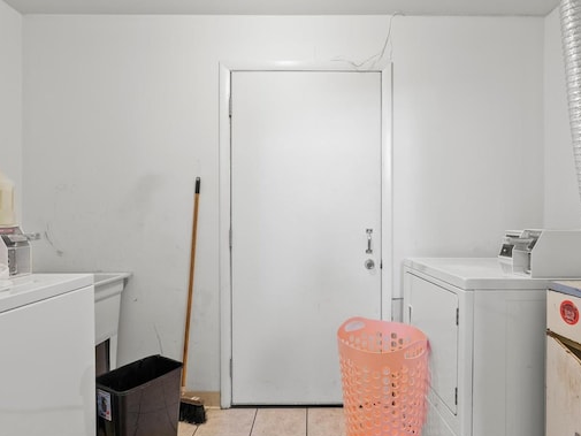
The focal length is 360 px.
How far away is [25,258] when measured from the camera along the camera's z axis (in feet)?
3.93

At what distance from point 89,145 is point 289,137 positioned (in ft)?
3.82

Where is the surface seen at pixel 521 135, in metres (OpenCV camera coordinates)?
(1.35, -0.48, 2.02)

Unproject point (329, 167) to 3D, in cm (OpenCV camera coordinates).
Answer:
(23, -29, 206)

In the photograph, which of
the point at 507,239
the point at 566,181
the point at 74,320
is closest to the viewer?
the point at 74,320

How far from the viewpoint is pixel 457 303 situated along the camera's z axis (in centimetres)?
132

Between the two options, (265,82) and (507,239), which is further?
(265,82)

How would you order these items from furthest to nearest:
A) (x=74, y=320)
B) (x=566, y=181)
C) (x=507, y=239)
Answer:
1. (x=566, y=181)
2. (x=507, y=239)
3. (x=74, y=320)

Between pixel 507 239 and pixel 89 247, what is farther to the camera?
pixel 89 247

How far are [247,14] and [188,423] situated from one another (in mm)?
2298

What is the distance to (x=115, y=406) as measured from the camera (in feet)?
4.81

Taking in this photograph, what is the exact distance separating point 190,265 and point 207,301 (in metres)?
0.24

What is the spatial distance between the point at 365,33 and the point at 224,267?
1.57m

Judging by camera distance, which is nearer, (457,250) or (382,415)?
(382,415)

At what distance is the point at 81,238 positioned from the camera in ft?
7.11

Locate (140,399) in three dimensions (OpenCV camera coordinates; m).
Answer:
(-0.61, 0.74, 1.51)

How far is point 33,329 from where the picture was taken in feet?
3.29

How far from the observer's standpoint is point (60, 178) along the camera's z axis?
85.6 inches

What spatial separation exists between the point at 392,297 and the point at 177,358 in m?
1.30

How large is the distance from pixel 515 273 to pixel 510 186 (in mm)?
883

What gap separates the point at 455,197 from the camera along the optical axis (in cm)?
205

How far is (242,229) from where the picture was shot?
209cm

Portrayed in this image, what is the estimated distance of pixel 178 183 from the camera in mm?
2133
